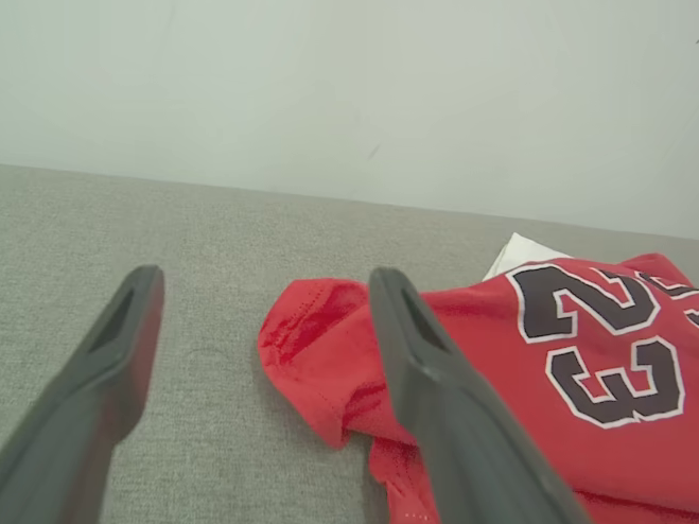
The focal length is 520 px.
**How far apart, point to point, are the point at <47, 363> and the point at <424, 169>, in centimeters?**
roughly 56.8 cm

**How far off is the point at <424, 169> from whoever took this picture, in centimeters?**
roughly 70.7 cm

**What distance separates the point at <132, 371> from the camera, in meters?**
roughly 0.077 m

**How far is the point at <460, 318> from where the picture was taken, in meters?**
roughly 0.268 m

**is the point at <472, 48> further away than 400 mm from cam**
yes

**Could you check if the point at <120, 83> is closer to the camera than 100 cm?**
yes

